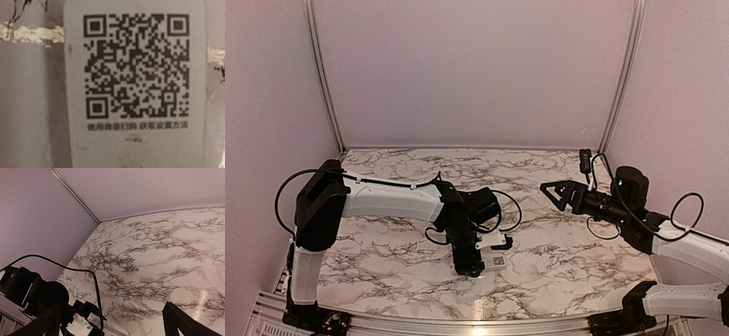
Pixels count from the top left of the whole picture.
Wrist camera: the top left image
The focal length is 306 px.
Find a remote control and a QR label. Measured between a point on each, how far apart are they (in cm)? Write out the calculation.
Remote control: at (135, 149), depth ≈ 7.6 cm
QR label: at (136, 64), depth ≈ 7.2 cm
Difference across the image ≈ 2.1 cm
Depth difference = 7.6 - 7.2 = 0.4 cm
Distance = √(difference across the image² + depth difference²) = √(2.1² + 0.4²) = 2.1 cm
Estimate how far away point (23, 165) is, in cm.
9.9
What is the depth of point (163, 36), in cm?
7.0
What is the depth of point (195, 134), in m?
0.07
